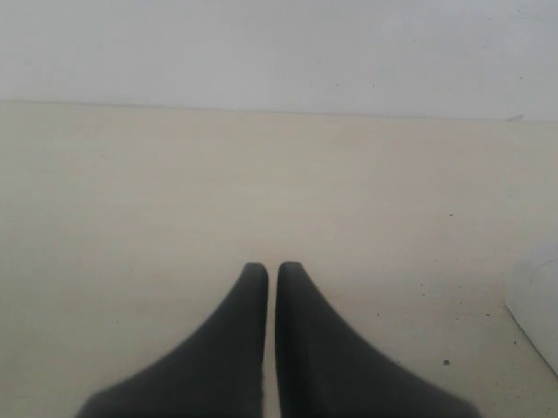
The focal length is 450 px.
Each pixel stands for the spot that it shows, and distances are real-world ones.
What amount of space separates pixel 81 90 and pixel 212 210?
333 mm

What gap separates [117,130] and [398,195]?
371 mm

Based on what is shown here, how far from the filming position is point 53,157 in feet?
1.75

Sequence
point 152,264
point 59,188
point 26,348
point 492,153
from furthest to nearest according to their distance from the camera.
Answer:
point 492,153
point 59,188
point 152,264
point 26,348

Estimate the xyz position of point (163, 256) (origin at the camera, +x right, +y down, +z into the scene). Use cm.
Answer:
(-10.2, 4.2, 40.2)

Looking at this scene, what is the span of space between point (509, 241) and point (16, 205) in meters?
0.49

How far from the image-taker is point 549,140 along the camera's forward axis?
2.060 feet

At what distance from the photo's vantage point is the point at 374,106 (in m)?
0.67

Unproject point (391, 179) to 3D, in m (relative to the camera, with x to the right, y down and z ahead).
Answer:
(0.132, -0.035, 0.526)

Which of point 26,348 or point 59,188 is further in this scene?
point 59,188

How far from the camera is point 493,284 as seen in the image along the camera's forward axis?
1.284 ft

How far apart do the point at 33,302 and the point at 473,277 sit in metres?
0.36

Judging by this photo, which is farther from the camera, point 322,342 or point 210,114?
point 210,114

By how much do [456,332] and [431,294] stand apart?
0.130 ft

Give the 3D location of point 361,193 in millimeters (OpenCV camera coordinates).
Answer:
(91, -17, 498)

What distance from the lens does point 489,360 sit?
329 millimetres

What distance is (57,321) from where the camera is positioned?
342 millimetres

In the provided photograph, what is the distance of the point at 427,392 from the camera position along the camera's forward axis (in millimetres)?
62

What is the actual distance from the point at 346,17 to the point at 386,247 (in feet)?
1.08

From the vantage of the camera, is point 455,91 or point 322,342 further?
point 455,91

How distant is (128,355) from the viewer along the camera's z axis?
32.1 centimetres

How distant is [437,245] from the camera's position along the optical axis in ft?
1.42

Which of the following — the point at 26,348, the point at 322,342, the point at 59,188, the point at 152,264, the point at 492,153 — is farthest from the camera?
the point at 492,153
